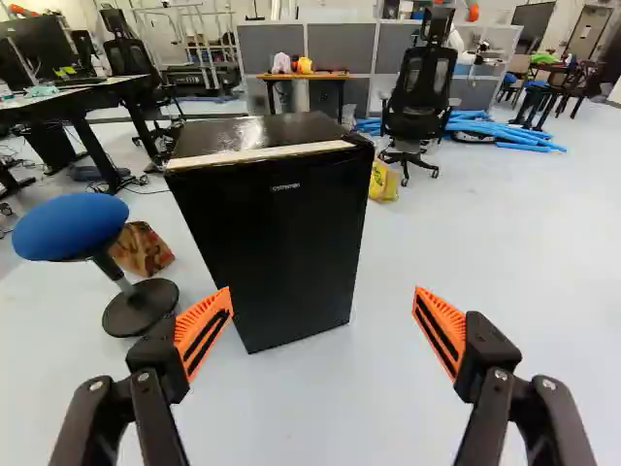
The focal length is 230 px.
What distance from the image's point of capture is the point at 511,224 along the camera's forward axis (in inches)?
62.03

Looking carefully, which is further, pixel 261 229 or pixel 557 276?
pixel 557 276

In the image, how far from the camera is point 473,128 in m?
2.757

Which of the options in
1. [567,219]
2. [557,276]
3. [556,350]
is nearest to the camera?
[556,350]

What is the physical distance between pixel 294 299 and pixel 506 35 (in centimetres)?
387.1

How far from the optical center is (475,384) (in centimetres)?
10.8

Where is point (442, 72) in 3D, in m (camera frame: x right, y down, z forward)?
(0.855, -1.188, 1.587)

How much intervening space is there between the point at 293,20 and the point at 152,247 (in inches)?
111.42

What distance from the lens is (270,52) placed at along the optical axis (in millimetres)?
2665

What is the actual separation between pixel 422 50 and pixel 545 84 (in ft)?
8.878

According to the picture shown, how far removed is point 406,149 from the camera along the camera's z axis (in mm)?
2189

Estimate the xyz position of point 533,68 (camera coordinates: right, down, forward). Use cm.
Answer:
(372.6, -305.4, 388.4)

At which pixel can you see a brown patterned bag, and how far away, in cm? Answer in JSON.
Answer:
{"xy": [142, 249], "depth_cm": 115.3}

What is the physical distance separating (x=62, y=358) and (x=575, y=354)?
83.08 inches

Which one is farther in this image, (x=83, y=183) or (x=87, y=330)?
(x=83, y=183)

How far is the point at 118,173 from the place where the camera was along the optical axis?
194.4cm

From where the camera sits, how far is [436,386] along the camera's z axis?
0.831 metres

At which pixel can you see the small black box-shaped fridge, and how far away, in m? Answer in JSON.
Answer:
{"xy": [277, 228], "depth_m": 0.581}

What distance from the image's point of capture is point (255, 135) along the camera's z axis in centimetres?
59.7

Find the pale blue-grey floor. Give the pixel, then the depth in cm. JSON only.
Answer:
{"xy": [321, 408], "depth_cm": 78.5}
